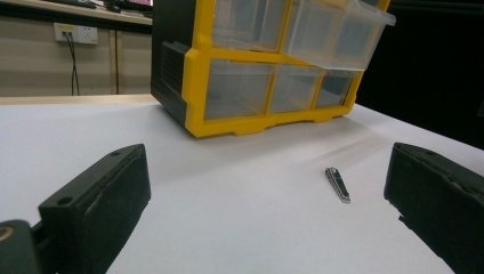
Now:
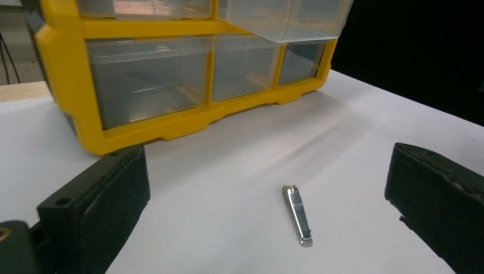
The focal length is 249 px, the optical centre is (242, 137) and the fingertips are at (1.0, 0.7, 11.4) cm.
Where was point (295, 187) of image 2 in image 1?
[335, 169]
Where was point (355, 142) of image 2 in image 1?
[378, 151]
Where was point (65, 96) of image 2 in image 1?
[192, 91]
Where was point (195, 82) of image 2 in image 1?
[257, 98]
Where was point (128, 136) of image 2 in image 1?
[215, 126]
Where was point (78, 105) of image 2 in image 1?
[197, 99]
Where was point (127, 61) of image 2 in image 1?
[227, 73]
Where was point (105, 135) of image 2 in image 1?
[203, 123]
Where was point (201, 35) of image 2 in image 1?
[269, 63]
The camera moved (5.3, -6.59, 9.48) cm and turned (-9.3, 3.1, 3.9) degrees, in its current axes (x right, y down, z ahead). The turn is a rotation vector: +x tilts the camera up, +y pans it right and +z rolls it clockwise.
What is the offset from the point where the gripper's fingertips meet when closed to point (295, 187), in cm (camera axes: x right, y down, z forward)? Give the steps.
Match in image 1: (335, 169)
Lens distortion: small
Without the rotation = (335, 169) rotated by (9.3, -3.1, -3.9) degrees = (320, 122)
Disparity in y = 122 - 187 = -65 px
Pixels from centre = 122 - 137 = -15 px
Depth = (focal length * move down - pixels from centre * move ahead) / disparity = (249 * (-6.59) - (-15) * 9.48) / (-65) = (-1640.91 - (-142.2)) / (-65) = -1498.71 / (-65) = 23.1 cm
Right of the camera = (x - centre x) * depth / focal length = (295 - 242) * 23.1 / 249 = 4.9 cm
Down from the camera = (y - centre y) * depth / focal length = (187 - 137) * 23.1 / 249 = 4.6 cm
From the fingertips = (right, down, depth) - fingertips = (4.9, 4.6, 23.1) - (1.0, 0.7, 11.4) = (3.9, 3.9, 11.7) cm
Between the fingers? no
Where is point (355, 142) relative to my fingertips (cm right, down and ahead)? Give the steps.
Match in image 1: (378, 151)
Lens distortion: small
Without the rotation = (378, 151) rotated by (9.3, -3.1, -3.9) degrees = (361, 102)
Disparity in y = 102 - 142 = -40 px
Pixels from centre = 102 - 137 = -35 px
Depth = (focal length * move down - pixels from centre * move ahead) / disparity = (249 * (-6.59) - (-35) * 9.48) / (-40) = (-1640.91 - (-331.8)) / (-40) = -1309.11 / (-40) = 32.7 cm
Right of the camera ≈ 15.1 cm
Down from the camera ≈ 0.6 cm
From the fingertips = (right, down, depth) - fingertips = (15.1, 0.6, 32.7) - (1.0, 0.7, 11.4) = (14.1, -0.1, 21.3) cm
Between the fingers? no
